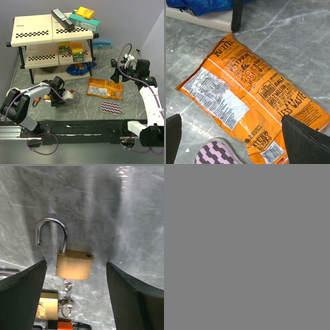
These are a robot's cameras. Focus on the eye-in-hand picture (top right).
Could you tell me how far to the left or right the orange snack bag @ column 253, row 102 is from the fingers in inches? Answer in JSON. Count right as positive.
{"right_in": 1.3}
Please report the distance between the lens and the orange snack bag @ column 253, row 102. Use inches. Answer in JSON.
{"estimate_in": 13.3}
